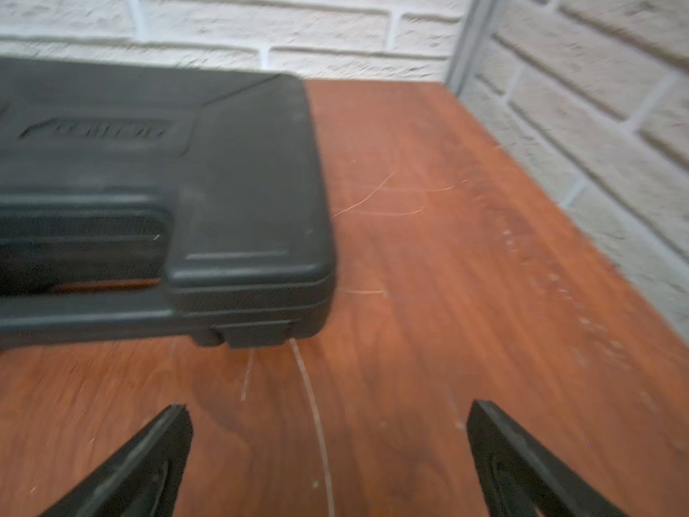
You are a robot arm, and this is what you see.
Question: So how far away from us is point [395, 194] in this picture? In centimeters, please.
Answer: 26.2 cm

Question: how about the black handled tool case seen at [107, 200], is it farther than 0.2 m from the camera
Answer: no

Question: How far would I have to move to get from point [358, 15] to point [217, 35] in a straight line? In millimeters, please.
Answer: 178 mm

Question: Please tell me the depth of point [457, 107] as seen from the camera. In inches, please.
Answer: 15.3 in

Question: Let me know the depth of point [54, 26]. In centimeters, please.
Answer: 29.8 cm

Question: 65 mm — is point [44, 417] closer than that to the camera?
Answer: no

